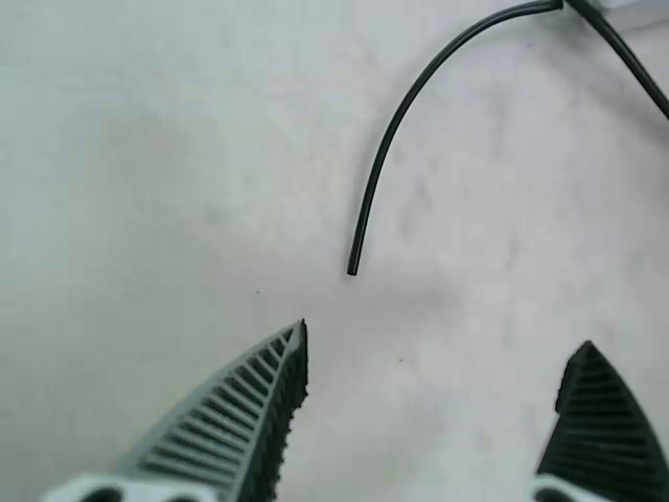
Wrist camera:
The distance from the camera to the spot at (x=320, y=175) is eighteen centimetres.
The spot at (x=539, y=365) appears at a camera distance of fifteen centimetres.
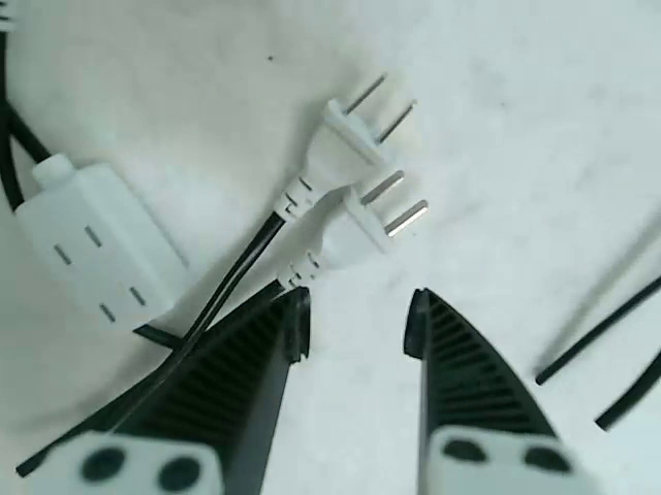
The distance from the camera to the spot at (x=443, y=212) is fifteen centimetres.
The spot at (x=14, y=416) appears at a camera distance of nineteen centimetres.
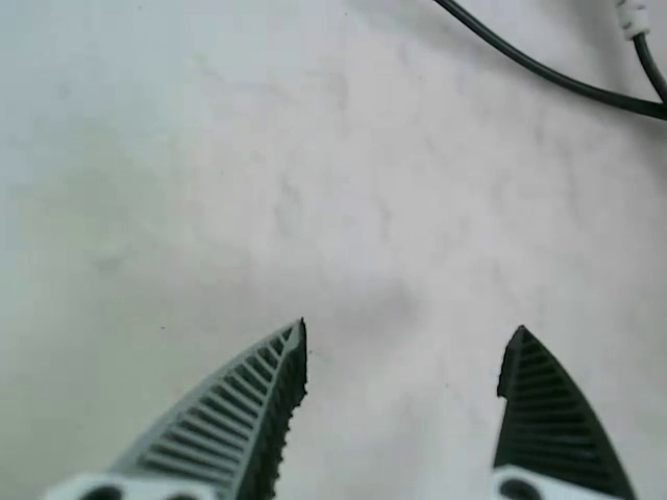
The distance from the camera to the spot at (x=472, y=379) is fifteen centimetres.
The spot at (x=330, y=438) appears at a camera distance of sixteen centimetres.
